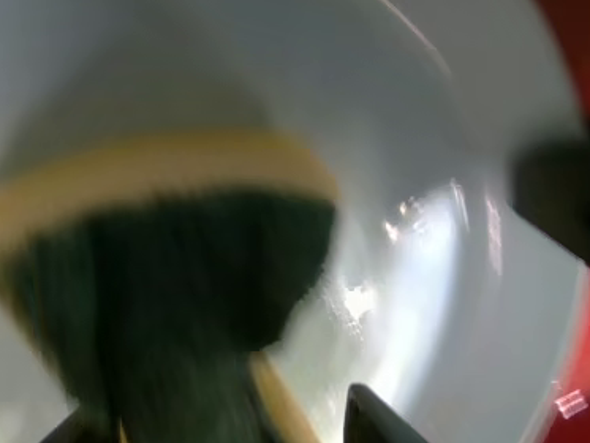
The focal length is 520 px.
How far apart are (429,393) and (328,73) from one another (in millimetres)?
90

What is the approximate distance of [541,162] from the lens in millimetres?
110

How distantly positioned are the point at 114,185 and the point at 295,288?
44 mm

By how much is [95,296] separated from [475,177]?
9.0cm

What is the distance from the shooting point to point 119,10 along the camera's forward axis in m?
0.084

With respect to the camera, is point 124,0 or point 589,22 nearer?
point 124,0

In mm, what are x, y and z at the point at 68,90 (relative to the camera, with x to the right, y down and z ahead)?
(-39, -22, 84)

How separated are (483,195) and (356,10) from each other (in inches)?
2.16

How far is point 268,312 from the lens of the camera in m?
0.105

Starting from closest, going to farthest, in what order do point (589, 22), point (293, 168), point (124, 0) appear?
point (124, 0)
point (293, 168)
point (589, 22)

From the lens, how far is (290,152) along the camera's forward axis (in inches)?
4.11

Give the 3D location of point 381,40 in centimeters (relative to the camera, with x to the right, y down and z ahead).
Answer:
(1.7, -3.6, 10.6)

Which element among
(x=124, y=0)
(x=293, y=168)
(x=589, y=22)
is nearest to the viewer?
(x=124, y=0)

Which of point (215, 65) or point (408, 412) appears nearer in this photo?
point (215, 65)

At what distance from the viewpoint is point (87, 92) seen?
0.086m

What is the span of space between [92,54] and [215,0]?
0.023m

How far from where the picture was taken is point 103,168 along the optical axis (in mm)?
88

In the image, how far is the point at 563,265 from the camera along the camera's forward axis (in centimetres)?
13.9

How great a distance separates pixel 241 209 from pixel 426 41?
5.3cm

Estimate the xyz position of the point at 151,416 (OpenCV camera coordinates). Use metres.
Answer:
(-0.025, 0.034, 0.087)

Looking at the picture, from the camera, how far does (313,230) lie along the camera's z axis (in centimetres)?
11.0

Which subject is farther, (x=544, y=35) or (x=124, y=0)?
(x=544, y=35)

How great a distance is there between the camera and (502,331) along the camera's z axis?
0.465ft
